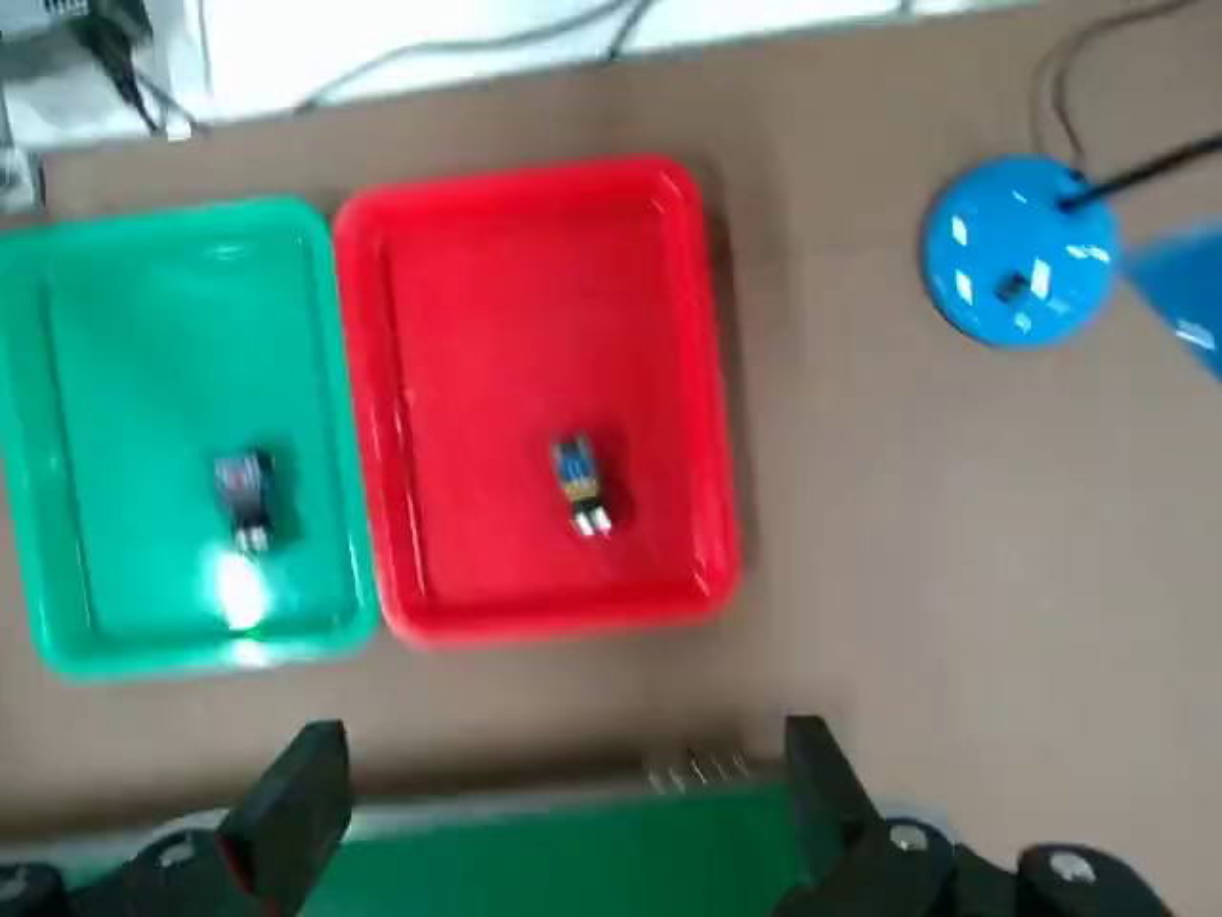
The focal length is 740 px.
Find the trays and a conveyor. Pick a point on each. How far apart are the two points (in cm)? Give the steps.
Trays: at (697, 381), depth ≈ 53.3 cm
Conveyor: at (575, 851), depth ≈ 50.6 cm
Gap across the image ≈ 33.7 cm
Depth gap = 53.3 − 50.6 = 2.7 cm
Straight-line distance = √(gap across the image² + depth gap²) = √(33.7² + 2.7²) = 33.8 cm
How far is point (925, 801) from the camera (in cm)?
57.2
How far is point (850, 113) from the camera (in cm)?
54.5
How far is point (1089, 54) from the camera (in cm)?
53.9
